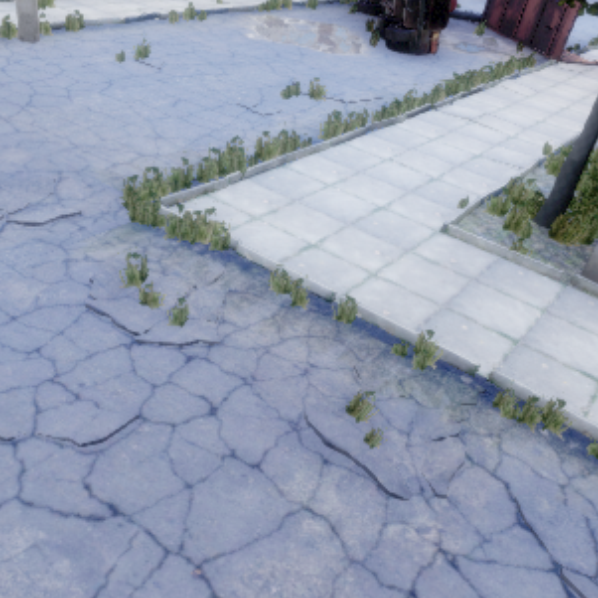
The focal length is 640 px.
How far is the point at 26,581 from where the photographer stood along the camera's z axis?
4.07m

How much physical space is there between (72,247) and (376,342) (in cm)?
394

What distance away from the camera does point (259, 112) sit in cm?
1355

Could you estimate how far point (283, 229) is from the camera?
30.6 ft

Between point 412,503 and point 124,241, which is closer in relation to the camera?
point 412,503

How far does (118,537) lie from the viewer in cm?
451

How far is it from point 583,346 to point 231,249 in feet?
14.9

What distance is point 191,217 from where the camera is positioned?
8.42 meters

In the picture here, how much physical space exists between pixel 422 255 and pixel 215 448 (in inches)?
197

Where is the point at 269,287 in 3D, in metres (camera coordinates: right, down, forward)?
(-0.40, -0.11, 7.92)

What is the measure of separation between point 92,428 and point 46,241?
11.4ft

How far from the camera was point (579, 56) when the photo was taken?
24139 millimetres

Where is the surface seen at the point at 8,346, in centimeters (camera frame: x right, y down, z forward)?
(-291, 49, 610)

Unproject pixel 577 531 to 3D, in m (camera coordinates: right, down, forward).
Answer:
(2.32, 1.98, 5.39)

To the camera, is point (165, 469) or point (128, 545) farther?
point (165, 469)

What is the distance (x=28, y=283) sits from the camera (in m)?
7.08

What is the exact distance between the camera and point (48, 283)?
7.15 metres

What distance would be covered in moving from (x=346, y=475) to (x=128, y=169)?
6.66 meters

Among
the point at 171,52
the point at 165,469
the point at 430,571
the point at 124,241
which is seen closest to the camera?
the point at 430,571

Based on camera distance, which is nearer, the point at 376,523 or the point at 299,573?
the point at 299,573

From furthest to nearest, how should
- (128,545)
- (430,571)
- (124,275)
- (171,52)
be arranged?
(171,52), (124,275), (430,571), (128,545)

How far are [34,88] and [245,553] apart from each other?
11.2 meters

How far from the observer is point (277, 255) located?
28.3 ft
